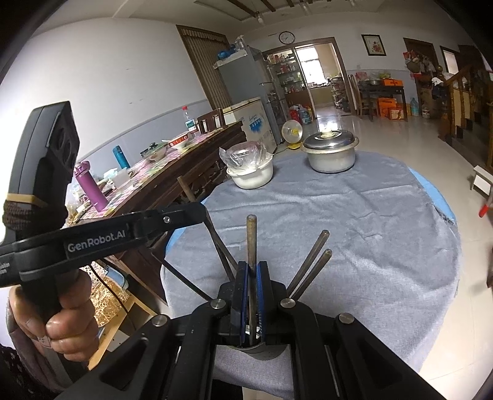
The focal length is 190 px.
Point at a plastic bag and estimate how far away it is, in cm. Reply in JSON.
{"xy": [243, 158], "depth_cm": 63.2}
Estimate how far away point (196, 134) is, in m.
1.09
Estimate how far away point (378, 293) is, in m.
0.25
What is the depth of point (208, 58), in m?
2.25
